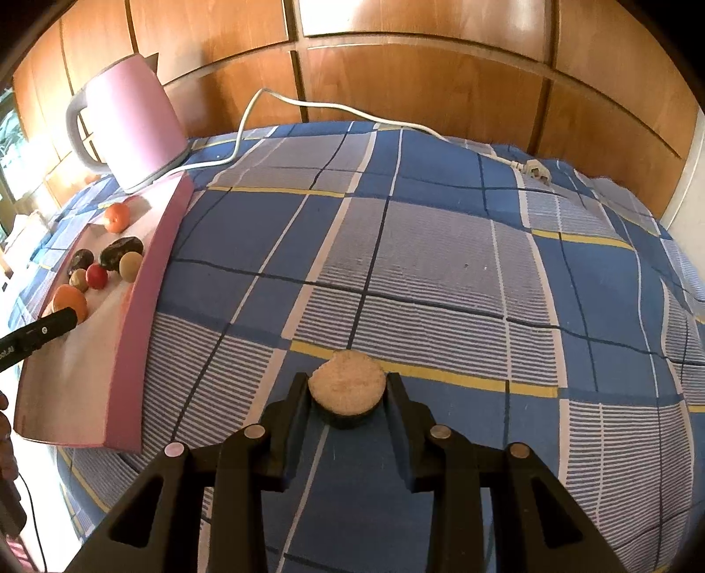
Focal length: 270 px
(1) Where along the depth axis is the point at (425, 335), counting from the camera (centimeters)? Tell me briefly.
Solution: About 15.3 centimeters from the camera.
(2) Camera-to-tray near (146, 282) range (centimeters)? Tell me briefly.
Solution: It's about 15.6 centimeters away.
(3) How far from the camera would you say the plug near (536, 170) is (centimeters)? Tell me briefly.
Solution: That's 23.6 centimeters.
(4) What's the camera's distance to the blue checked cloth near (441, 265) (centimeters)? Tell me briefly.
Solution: About 18.4 centimeters from the camera.
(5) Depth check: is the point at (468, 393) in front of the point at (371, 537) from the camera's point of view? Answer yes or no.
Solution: No.
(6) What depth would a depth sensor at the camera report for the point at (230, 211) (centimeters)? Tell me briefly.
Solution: The point at (230, 211) sits about 23.7 centimeters away.
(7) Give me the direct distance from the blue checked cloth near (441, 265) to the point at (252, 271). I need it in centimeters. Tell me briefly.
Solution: About 13.7 centimeters, straight-line.
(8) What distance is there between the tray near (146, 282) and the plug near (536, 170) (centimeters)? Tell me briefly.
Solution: About 40.8 centimeters apart.
